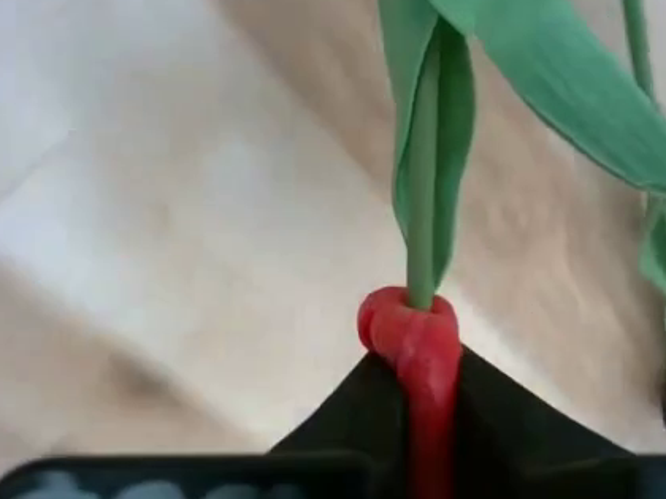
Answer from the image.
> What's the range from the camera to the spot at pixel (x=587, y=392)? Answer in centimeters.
In this image, the depth of the spot at pixel (x=587, y=392) is roughly 18.1 cm.
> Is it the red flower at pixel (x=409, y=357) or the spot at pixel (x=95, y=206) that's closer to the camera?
Between the red flower at pixel (x=409, y=357) and the spot at pixel (x=95, y=206), the lens is nearest to the red flower at pixel (x=409, y=357).
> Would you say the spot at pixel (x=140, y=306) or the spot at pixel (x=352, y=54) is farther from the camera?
Given the spot at pixel (x=140, y=306) and the spot at pixel (x=352, y=54), the farther one from the lens is the spot at pixel (x=140, y=306).
